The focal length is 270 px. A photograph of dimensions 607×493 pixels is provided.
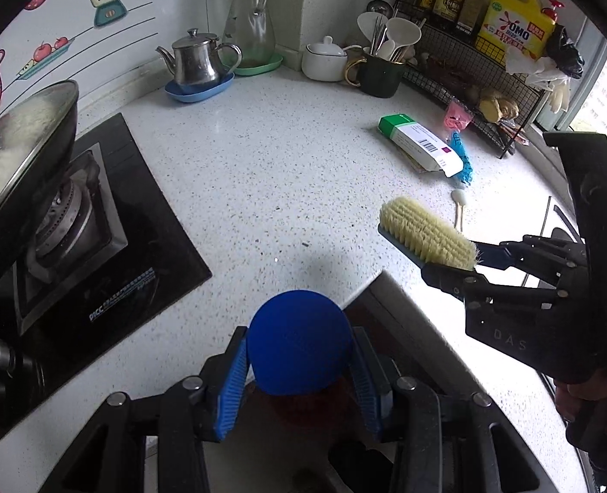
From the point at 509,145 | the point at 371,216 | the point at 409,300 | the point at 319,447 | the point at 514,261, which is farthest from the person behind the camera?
the point at 319,447

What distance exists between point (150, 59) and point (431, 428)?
637 millimetres

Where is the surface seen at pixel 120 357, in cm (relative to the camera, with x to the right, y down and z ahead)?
(-17.5, 10.3, 19.0)

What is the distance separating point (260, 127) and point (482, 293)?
349 mm

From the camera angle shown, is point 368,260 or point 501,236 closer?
point 368,260

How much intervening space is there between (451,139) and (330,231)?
274 millimetres

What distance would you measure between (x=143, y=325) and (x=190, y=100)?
0.373 meters

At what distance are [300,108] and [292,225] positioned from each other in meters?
0.235

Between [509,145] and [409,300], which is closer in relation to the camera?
[409,300]

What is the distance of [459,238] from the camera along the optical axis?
164mm

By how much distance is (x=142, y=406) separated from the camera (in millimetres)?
60

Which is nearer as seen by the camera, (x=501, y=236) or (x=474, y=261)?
(x=474, y=261)

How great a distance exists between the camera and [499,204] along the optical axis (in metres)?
0.337

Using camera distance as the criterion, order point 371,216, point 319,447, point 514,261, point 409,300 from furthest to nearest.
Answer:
point 319,447 > point 371,216 > point 409,300 > point 514,261

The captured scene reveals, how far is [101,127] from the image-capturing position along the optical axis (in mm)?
345

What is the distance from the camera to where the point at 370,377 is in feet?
0.252

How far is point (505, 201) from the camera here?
345mm

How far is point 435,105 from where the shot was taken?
47.4 centimetres

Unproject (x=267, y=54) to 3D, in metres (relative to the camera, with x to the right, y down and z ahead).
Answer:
(-0.071, -0.398, 0.435)

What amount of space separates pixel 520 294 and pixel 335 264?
0.177m

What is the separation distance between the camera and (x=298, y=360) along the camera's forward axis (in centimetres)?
9.8

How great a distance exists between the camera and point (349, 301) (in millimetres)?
244

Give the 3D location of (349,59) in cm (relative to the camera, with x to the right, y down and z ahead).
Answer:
(9.0, -36.1, 40.8)
